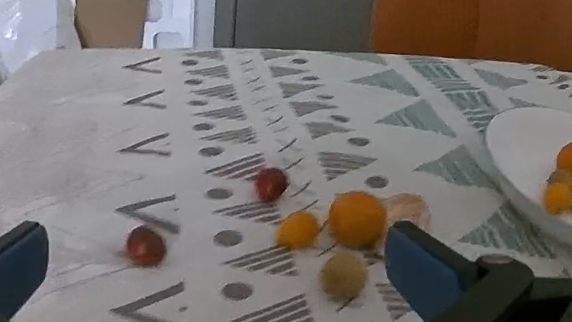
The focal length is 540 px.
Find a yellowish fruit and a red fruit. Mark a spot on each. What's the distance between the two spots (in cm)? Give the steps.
Yellowish fruit: at (355, 212), depth ≈ 33.8 cm
Red fruit: at (146, 248), depth ≈ 31.5 cm
Difference in the image plane ≈ 13.4 cm
Depth difference = 33.8 − 31.5 = 2.3 cm
Distance = √(difference in the image plane² + depth difference²) = √(13.4² + 2.3²) = 13.6 cm
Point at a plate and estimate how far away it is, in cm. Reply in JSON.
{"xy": [524, 140], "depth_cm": 43.3}
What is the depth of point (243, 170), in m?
0.41
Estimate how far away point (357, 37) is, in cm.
192.0
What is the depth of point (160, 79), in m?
0.56
